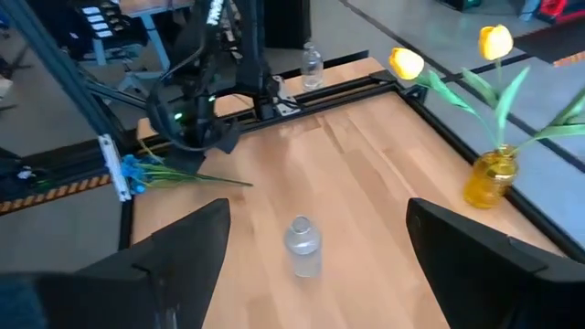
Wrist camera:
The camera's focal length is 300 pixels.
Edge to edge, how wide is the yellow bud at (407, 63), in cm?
4.6 cm
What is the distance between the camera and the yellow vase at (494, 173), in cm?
50.6 cm
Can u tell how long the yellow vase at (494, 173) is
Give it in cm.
12.8 cm
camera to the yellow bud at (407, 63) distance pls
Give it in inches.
15.3 in
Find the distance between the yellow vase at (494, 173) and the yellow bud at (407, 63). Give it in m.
0.274 m
